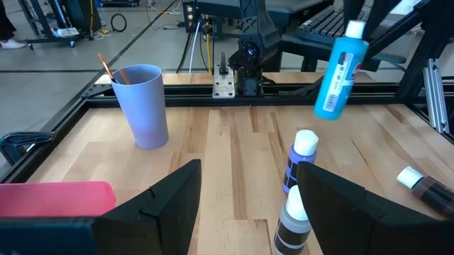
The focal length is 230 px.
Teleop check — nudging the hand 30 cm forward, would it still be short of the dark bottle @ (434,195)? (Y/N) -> N.
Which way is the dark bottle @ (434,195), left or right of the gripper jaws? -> Right.
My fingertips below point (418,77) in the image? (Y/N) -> Y.
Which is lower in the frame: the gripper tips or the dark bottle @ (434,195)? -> The dark bottle @ (434,195).
